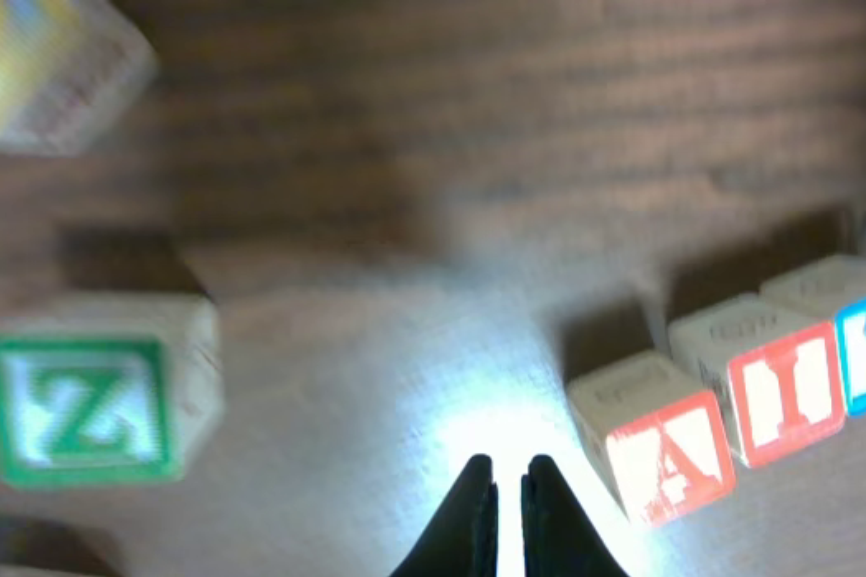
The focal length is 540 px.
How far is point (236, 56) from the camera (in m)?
0.116
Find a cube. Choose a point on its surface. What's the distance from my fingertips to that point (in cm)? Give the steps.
Where the fingertips would meet: pixel (500, 487), depth: about 9.5 cm
Cube: pixel (645, 414), depth: about 12.6 cm
Ahead = object depth - fingertip depth = 12.6 - 9.5 = 3.1 cm
Right of the fingertips: about 3.4 cm
Down from the fingertips: about -0.6 cm
Distance = sqrt(ahead^2 + right^2 + down^2) = sqrt(3.1^2 + 3.4^2 + (-0.6)^2) = 4.6 cm
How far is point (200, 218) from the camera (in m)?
0.122
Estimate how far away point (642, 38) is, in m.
0.133
